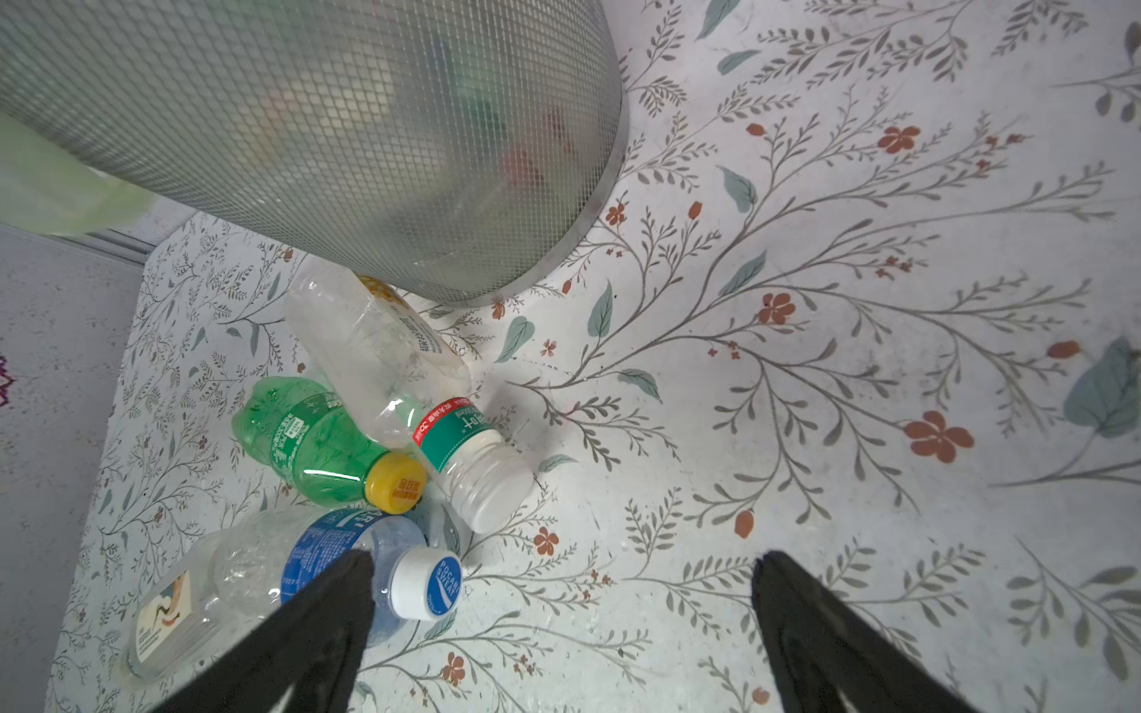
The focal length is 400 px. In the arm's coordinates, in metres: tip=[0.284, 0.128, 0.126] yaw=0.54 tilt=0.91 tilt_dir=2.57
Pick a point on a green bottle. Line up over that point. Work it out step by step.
Green bottle: pixel (295, 429)
Going straight down, the gripper lands at: (681, 529)
Error right in the picture ≈ -0.215 m
Error up in the picture ≈ 0.051 m
Picture right, in the arm's axes = (cos(yaw), sin(yaw)) = (cos(0.54), sin(0.54)) = (0.858, 0.514)
Picture up, in the arm's axes = (-sin(yaw), cos(yaw)) = (-0.514, 0.858)
Move = error right × picture right + error up × picture up = -0.215 × (0.858, 0.514) + 0.051 × (-0.514, 0.858) = (-0.211, -0.067) m
Goal = tip + move = (0.284, 0.128) + (-0.211, -0.067) = (0.073, 0.061) m
Length of the move = √((-0.211)² + (-0.067)²) = 0.221 m
Already lined up (within 0.02 m)? 0.221 ≥ 0.02, so no
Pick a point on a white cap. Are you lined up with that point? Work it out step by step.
White cap: pixel (429, 575)
Going straight down, the gripper lands at: (681, 529)
Error right in the picture ≈ -0.115 m
Error up in the picture ≈ -0.021 m
Picture right, in the arm's axes = (cos(yaw), sin(yaw)) = (cos(0.54), sin(0.54)) = (0.858, 0.514)
Picture up, in the arm's axes = (-sin(yaw), cos(yaw)) = (-0.514, 0.858)
Move = error right × picture right + error up × picture up = -0.115 × (0.858, 0.514) + (-0.021) × (-0.514, 0.858) = (-0.088, -0.077) m
Goal = tip + move = (0.284, 0.128) + (-0.088, -0.077) = (0.196, 0.051) m
Length of the move = √((-0.088)² + (-0.077)²) = 0.117 m
Lined up (within 0.02 m)? 0.117 ≥ 0.02, so no
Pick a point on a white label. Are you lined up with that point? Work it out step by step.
White label: pixel (164, 612)
Going straight down, the gripper lands at: (681, 529)
Error right in the picture ≈ -0.328 m
Error up in the picture ≈ -0.054 m
Picture right, in the arm's axes = (cos(yaw), sin(yaw)) = (cos(0.54), sin(0.54)) = (0.858, 0.514)
Picture up, in the arm's axes = (-sin(yaw), cos(yaw)) = (-0.514, 0.858)
Move = error right × picture right + error up × picture up = -0.328 × (0.858, 0.514) + (-0.054) × (-0.514, 0.858) = (-0.254, -0.215) m
Goal = tip + move = (0.284, 0.128) + (-0.254, -0.215) = (0.030, -0.087) m
Length of the move = √((-0.254)² + (-0.215)²) = 0.333 m
Lined up (within 0.02 m)? 0.333 ≥ 0.02, so no
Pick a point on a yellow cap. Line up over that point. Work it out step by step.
Yellow cap: pixel (398, 476)
Going straight down, the gripper lands at: (681, 529)
Error right in the picture ≈ -0.147 m
Error up in the picture ≈ 0.024 m
Picture right, in the arm's axes = (cos(yaw), sin(yaw)) = (cos(0.54), sin(0.54)) = (0.858, 0.514)
Picture up, in the arm's axes = (-sin(yaw), cos(yaw)) = (-0.514, 0.858)
Move = error right × picture right + error up × picture up = -0.147 × (0.858, 0.514) + 0.024 × (-0.514, 0.858) = (-0.138, -0.055) m
Goal = tip + move = (0.284, 0.128) + (-0.138, -0.055) = (0.146, 0.073) m
Length of the move = √((-0.138)² + (-0.055)²) = 0.149 m
Already lined up (within 0.02 m)? 0.149 ≥ 0.02, so no
